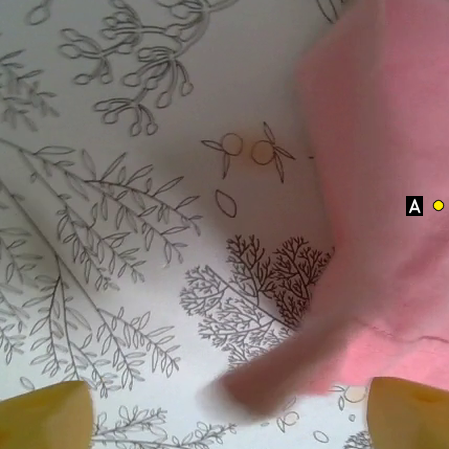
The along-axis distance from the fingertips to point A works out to 0.051 meters.
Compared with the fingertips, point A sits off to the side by 0.066 meters to the right.
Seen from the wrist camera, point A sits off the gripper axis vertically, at 0.028 meters up.
